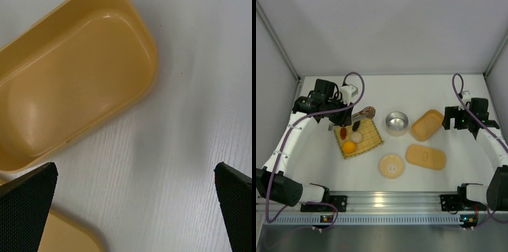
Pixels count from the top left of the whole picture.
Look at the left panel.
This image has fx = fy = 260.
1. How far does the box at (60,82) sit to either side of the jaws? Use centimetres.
left 7.6 centimetres
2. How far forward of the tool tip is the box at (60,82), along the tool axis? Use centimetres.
~12.6 centimetres
